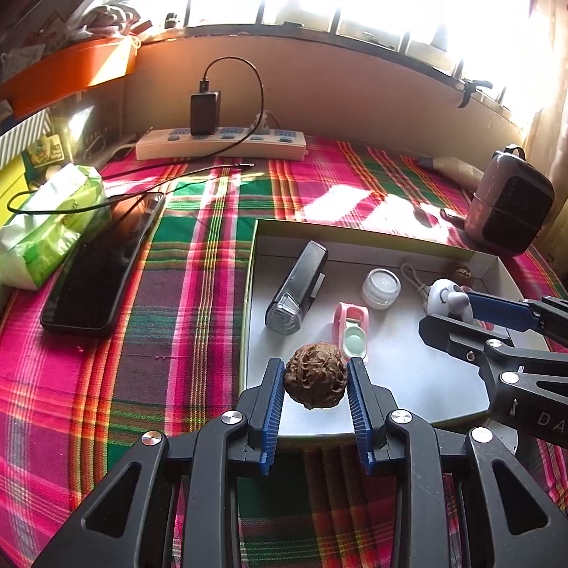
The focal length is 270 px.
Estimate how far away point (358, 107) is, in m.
0.426
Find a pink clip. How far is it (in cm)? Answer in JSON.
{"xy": [352, 328], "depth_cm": 15.5}
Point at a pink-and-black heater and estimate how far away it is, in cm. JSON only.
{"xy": [510, 203], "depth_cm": 25.0}
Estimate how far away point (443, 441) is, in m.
0.069
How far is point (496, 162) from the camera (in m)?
0.238
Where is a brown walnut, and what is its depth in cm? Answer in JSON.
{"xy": [316, 381], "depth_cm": 10.4}
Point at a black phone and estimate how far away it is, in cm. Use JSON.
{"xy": [97, 280], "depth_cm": 15.3}
